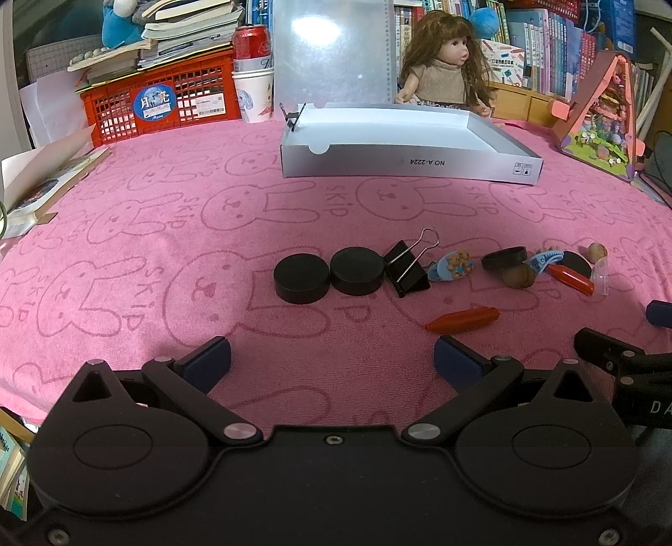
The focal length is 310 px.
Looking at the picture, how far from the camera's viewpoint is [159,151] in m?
0.42

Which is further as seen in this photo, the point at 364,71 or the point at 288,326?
the point at 364,71

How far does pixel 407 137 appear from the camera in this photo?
410 mm

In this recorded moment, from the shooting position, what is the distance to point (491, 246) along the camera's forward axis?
0.729ft

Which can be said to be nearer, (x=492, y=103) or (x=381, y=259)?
(x=381, y=259)

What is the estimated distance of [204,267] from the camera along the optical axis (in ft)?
0.67

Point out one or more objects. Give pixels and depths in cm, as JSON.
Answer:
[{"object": "red crayon", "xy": [464, 319], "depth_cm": 16.1}, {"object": "worktop", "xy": [126, 236], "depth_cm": 23.7}, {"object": "binder clip", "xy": [406, 271], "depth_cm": 18.4}]

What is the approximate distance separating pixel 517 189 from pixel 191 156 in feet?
1.37

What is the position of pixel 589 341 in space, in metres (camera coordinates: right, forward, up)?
(0.145, 0.130, -0.044)

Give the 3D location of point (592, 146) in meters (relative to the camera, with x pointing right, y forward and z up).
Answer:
(0.489, 0.411, 0.223)

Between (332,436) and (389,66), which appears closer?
(332,436)

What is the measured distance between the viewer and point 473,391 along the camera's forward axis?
7.4 centimetres

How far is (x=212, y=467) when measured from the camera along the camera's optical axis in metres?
0.05

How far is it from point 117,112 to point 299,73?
409mm

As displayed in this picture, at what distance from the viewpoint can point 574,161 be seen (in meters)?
0.43

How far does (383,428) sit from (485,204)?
0.27 metres

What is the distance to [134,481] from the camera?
38 mm

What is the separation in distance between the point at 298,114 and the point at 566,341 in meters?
0.40
